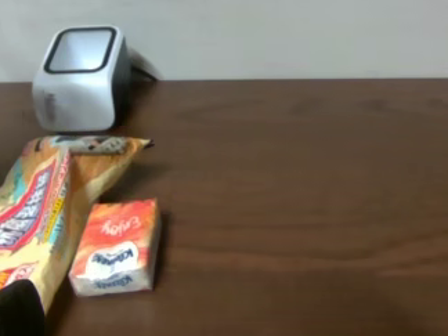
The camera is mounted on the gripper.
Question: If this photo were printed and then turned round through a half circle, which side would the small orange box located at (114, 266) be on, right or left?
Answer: Right.

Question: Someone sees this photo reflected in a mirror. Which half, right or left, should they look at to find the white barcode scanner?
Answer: Right.

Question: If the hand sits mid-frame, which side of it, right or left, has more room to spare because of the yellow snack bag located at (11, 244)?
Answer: Right.

